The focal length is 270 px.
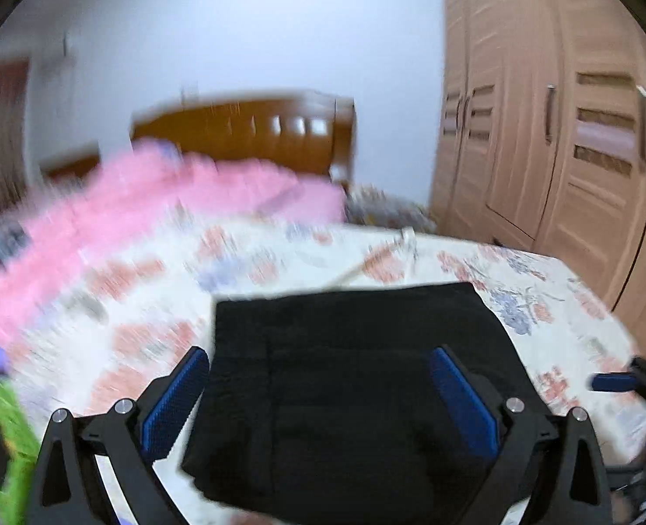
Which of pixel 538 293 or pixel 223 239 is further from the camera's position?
pixel 223 239

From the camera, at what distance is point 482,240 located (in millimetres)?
1065

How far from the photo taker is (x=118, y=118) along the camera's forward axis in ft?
5.449

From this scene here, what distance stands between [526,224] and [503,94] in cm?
59.0

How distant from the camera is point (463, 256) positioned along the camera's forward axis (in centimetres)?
50.7

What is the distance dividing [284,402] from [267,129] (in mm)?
1760

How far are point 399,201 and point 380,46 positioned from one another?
114.4cm

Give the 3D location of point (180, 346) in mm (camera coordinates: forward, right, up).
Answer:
(261, -159, -92)

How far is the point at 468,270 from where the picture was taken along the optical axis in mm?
457

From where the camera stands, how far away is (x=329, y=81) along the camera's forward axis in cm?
152.8

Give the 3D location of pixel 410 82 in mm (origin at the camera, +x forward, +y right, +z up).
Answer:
(1470, 589, 1231)

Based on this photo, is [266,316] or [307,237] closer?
[266,316]

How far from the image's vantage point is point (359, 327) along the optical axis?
0.757 ft

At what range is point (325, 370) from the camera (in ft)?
0.612

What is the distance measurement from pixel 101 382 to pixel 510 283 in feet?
2.083

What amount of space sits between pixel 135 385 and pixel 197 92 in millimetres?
2126

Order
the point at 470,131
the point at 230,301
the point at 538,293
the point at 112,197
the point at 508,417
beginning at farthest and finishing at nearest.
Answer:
the point at 470,131, the point at 112,197, the point at 538,293, the point at 230,301, the point at 508,417

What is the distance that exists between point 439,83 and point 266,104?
1.202 metres

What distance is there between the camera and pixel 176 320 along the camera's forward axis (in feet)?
0.980

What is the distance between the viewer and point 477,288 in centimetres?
40.1

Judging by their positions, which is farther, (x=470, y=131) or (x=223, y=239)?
(x=470, y=131)

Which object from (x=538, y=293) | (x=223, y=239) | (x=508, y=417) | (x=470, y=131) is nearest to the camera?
(x=508, y=417)

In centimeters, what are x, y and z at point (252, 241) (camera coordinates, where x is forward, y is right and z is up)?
(52.4, -13.9, 4.3)
